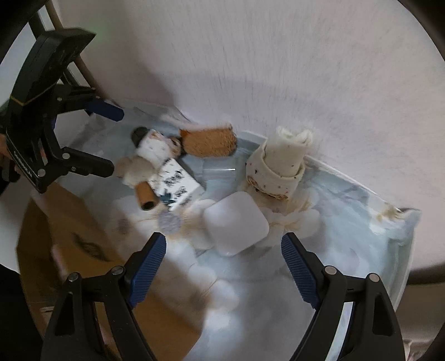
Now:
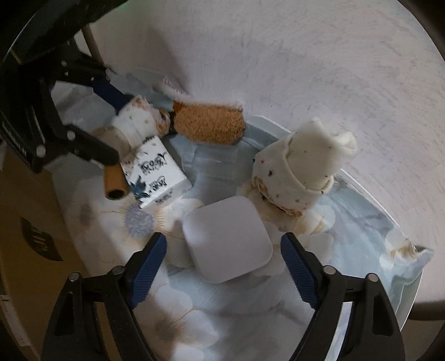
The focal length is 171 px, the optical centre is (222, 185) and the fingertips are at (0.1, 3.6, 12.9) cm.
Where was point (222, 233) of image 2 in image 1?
[230, 220]
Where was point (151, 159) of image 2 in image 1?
[172, 175]
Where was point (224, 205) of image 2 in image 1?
[229, 200]
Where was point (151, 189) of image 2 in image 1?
[176, 196]
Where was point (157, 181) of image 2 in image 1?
[179, 190]
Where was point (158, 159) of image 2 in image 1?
[177, 175]
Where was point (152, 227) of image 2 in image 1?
[180, 225]
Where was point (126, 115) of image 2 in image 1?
[146, 146]
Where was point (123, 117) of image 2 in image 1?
[145, 148]
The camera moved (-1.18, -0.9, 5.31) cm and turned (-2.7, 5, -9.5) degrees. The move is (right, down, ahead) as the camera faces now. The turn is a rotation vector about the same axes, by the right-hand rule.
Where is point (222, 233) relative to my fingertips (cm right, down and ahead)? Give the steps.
Same point in image 1: (230, 220)
Lens distortion: small
With the camera's turn undone = (230, 220) rotated by (2.7, -5, 9.5) degrees = (210, 211)
Shift in y = 211 - 233 = -22 px
Pixels from centre = 211 - 185 = 26 px
Depth = (focal length * move down - pixels from centre * move ahead) / shift = (171 * (-0.9) - 26 * 5.31) / (-22) = (-153.9 - 138.06) / (-22) = -291.96 / (-22) = 13.3 cm
Right of the camera: about 0.0 cm
Down from the camera: about 3.9 cm
From the fingertips = (right, down, depth) - fingertips = (0.0, 3.9, 13.3) - (0.1, 3.6, 12.9) = (-0.1, 0.3, 0.4) cm
If I closed now, would that point be between the fingertips? yes
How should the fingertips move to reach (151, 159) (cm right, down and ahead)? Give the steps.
Same point in image 1: (172, 175)
Lens distortion: small
With the camera's turn undone = (172, 175) rotated by (2.7, -5, 9.5) degrees = (158, 157)
Shift in x = 158 - 151 = 7 px, too small to triangulate
Depth: about 14.7 cm
Right of the camera: about -6.5 cm
Down from the camera: about -2.4 cm
From the fingertips = (right, down, depth) - fingertips = (-6.5, -2.4, 14.7) - (0.1, 3.6, 12.9) = (-6.6, -6.0, 1.8) cm
If I closed now, would that point be between the fingertips? no
